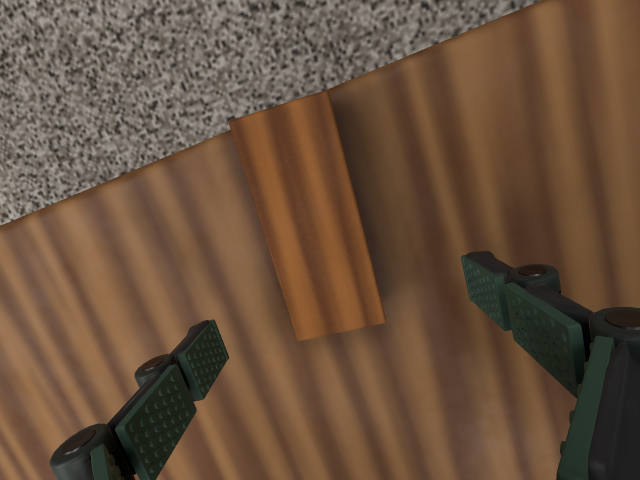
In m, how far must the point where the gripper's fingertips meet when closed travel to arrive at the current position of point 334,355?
0.059

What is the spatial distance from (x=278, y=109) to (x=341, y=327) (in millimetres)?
114

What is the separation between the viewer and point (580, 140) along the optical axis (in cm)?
17.1

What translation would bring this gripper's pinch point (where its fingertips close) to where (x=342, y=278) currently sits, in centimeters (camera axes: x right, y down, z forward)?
(0.2, -1.7, 0.1)

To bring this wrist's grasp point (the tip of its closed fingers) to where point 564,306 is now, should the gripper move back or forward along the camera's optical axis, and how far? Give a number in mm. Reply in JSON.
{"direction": "back", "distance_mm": 68}

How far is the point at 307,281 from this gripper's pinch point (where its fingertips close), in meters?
0.022

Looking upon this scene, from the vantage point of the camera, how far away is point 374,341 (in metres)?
0.207

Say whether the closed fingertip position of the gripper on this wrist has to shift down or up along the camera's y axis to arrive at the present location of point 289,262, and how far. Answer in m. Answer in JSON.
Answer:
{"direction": "up", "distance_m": 0.025}

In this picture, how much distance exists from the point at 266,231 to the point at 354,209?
0.046 meters

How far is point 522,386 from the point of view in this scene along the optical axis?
206 millimetres

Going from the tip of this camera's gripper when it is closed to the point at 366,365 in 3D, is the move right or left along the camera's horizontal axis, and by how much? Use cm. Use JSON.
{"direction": "right", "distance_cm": 2.1}

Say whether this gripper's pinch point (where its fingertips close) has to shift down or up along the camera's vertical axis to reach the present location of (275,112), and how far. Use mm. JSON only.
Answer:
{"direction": "up", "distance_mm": 97}

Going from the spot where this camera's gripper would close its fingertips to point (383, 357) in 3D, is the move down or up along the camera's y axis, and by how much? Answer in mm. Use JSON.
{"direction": "down", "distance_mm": 39}

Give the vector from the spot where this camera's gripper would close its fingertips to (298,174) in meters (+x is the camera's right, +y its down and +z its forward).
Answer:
(-0.020, -0.069, -0.009)

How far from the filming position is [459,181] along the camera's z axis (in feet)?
0.593

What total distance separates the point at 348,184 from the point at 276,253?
0.051 meters

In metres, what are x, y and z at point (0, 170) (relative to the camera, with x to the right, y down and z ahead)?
(-1.078, -0.235, 1.095)

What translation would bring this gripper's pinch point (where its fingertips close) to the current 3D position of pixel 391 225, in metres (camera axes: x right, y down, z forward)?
(0.032, -0.046, 0.023)

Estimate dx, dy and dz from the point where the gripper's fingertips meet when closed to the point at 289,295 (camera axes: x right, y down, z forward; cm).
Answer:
(-2.6, -0.8, 0.6)

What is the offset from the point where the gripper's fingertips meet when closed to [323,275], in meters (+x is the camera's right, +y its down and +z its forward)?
(-0.008, -0.019, 0.002)
